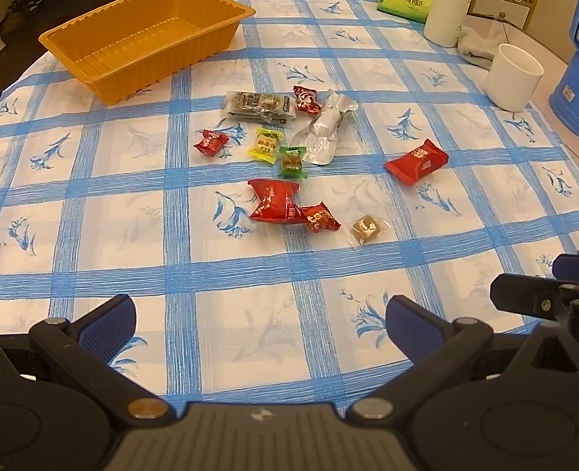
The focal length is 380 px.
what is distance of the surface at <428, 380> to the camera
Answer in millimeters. 72 mm
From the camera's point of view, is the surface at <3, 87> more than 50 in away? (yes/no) yes
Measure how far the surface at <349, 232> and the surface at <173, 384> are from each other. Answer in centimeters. 21.4 cm
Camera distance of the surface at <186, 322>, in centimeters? 31.0 cm
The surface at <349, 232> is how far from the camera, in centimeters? 37.3 cm
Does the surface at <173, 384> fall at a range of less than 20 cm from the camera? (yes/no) no
